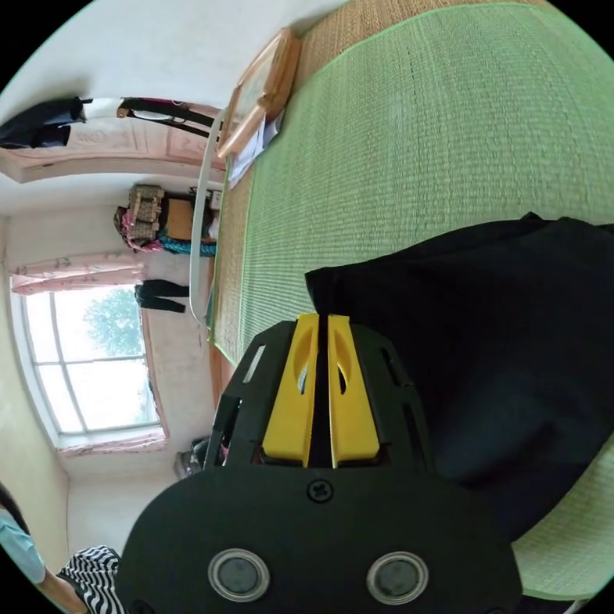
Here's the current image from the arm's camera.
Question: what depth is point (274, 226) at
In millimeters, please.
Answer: The depth is 625 millimeters.

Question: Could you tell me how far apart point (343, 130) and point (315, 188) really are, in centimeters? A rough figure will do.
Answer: Roughly 15 centimeters in a straight line.

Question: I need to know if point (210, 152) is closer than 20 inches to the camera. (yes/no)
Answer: No

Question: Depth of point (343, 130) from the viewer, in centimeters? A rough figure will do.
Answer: About 40 centimeters from the camera.

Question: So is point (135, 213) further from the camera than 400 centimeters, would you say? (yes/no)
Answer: No

